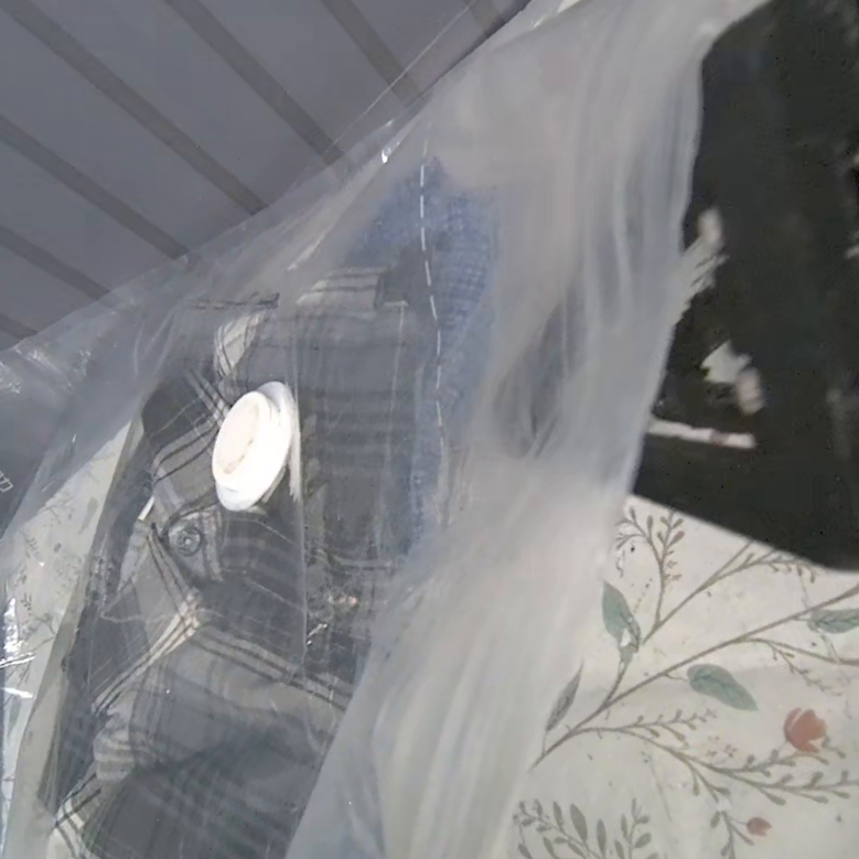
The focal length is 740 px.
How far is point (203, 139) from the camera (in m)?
0.429
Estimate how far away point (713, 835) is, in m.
0.230
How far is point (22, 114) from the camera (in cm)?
39.3
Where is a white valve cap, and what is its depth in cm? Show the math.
Pixel: (259, 432)
Edge pixels: (255, 390), (255, 507)
Apparent size = 507 - 390 = 117 px
Actual size ~ 5.2 cm
Depth = focal length * actual size / apparent size = 740 * 5.2 / 117 = 32.9 cm
